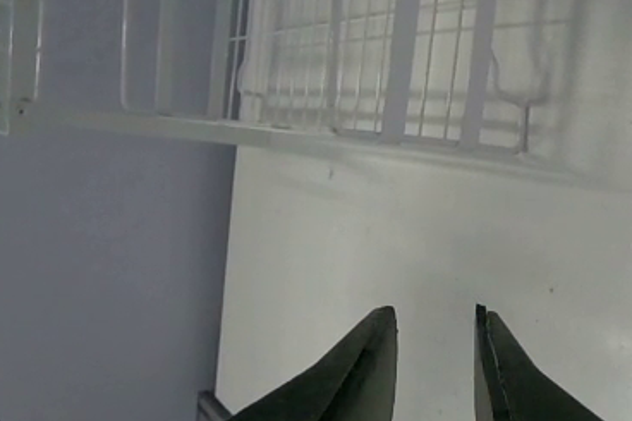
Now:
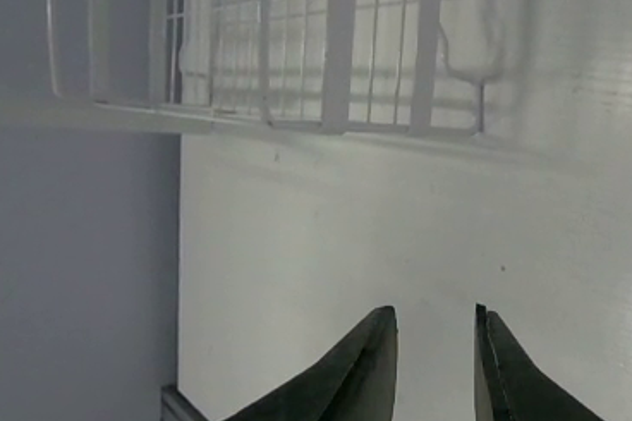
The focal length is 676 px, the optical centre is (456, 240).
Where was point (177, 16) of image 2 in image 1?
[239, 38]
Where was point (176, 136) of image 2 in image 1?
[232, 148]
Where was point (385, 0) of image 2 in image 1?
[441, 28]
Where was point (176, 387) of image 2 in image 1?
[213, 393]
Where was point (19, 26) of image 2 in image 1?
[92, 40]
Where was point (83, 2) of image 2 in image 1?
[151, 20]
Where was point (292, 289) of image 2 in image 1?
[337, 302]
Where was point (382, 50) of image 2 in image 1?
[435, 73]
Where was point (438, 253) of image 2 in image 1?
[486, 273]
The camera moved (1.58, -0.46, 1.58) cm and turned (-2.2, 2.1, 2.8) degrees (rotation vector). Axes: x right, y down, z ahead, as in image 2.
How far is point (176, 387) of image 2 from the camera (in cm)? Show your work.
Match in image 1: (213, 393)
Lens distortion: small
Without the rotation = (213, 393) rotated by (2.2, -2.1, -2.8) degrees = (194, 380)
Disparity in x = 194 - 176 = 18 px
Pixels from centre = 194 - 456 = -262 px
Depth = (focal length * move right - pixels from centre * move ahead) / disparity = (676 * 1.58 - (-262) * 1.58) / 18 = (1068.08 - (-413.96)) / 18 = 1482.04 / 18 = 82.3 cm
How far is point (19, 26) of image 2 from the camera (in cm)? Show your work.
Match in image 1: (92, 40)
Lens distortion: too large to triangulate
Estimated depth ~ 65.6 cm
